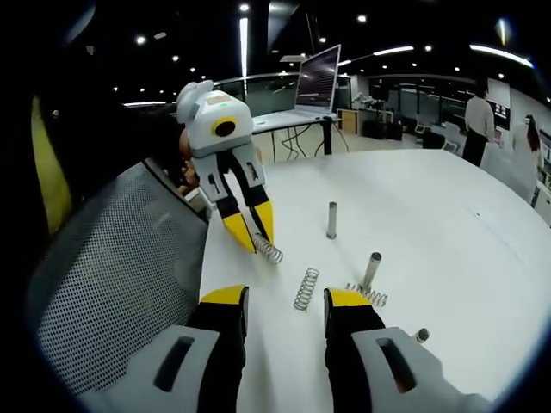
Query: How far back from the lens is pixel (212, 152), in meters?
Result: The depth is 0.197 m.
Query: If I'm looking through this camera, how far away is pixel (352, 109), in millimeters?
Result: Roughly 3721 mm.
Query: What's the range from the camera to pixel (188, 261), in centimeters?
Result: It's 25.2 cm away.
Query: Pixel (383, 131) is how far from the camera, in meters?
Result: Roughly 3.620 m.
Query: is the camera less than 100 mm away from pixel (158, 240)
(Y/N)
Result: N
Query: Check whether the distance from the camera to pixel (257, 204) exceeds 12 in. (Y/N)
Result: N
